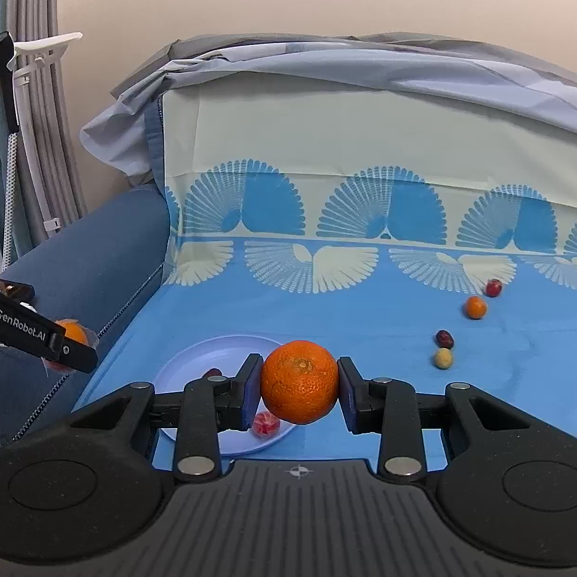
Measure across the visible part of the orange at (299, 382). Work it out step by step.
True size ≈ 3.2 cm
Endpoints: (299, 340), (299, 424)
Apparent size = 424 - 340 = 84 px
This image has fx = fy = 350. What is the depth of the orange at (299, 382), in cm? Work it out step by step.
Distance = focal length · true size / apparent size = 350 · 3.2 / 84 = 13.3 cm
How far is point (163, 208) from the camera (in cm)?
71.1
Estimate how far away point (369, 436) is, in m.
0.357
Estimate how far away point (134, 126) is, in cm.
70.8
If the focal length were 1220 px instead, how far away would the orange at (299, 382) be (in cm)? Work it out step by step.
Distance = focal length · true size / apparent size = 1220 · 3.2 / 84 = 46.5 cm
